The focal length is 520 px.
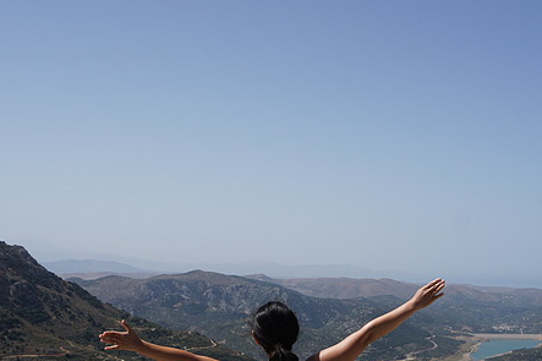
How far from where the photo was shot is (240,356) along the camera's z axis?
50.3 m

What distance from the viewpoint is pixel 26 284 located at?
58.9 metres

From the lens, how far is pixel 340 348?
255 centimetres

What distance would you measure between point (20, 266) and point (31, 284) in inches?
320

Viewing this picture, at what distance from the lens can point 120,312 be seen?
67.9m

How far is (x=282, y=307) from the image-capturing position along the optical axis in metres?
2.55

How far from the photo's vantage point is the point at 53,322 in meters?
52.4

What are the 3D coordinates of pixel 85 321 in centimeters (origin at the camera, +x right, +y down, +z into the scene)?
(-1930, 1487, 5511)

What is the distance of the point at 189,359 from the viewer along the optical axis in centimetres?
257

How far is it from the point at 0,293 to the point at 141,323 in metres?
14.6

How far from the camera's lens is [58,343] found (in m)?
45.2

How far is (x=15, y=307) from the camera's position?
175ft

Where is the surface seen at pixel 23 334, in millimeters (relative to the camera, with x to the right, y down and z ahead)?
(-21250, 13479, 45876)

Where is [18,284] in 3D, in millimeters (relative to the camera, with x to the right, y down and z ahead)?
(-27163, 11487, 58043)
